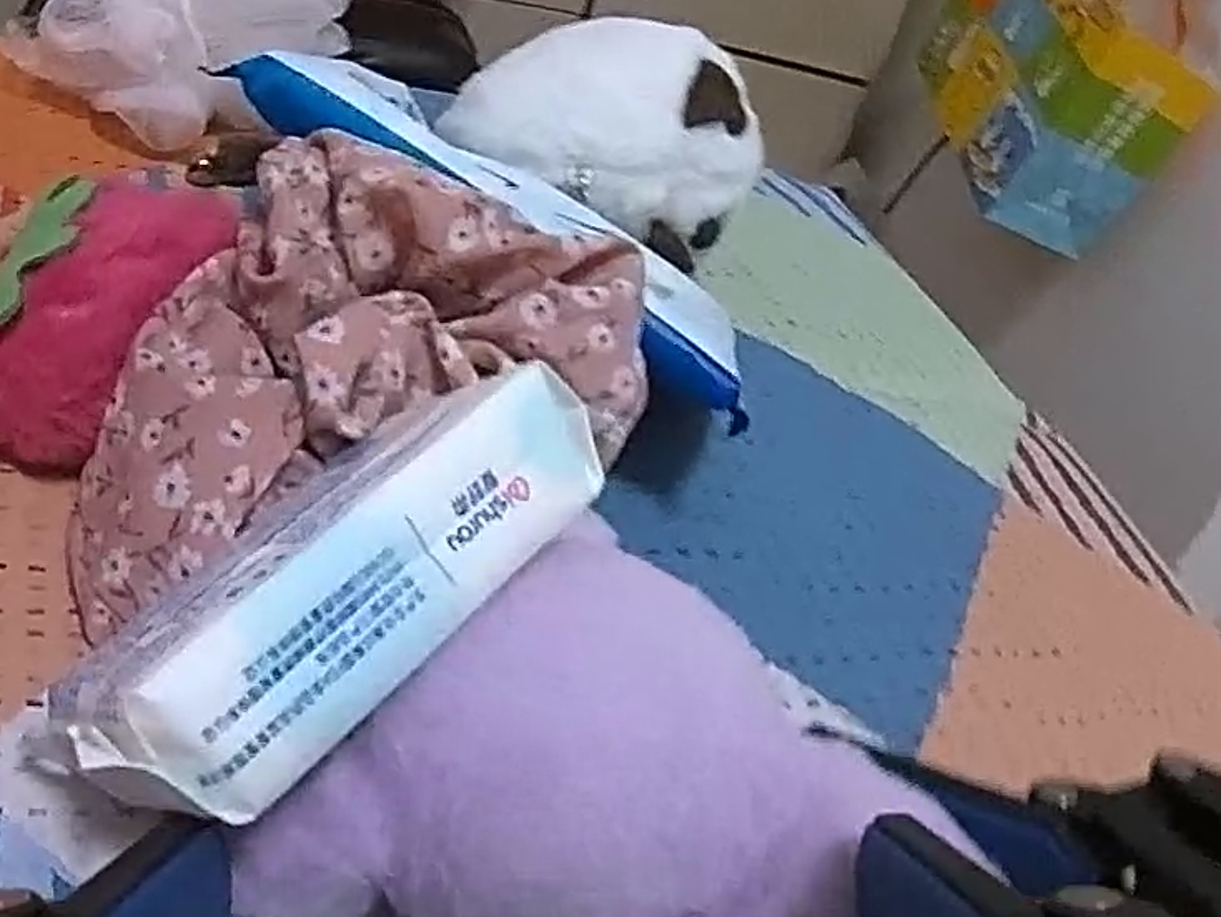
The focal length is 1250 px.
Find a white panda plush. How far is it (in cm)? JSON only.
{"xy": [621, 133], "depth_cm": 29.6}
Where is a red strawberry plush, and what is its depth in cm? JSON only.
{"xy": [88, 317], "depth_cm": 20.3}
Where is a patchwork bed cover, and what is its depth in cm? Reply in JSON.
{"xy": [854, 533], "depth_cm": 27.9}
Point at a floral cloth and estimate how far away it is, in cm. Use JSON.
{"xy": [355, 317], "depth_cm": 19.6}
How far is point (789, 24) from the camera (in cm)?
117.4
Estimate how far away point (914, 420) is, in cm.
33.2
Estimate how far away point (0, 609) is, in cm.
19.1
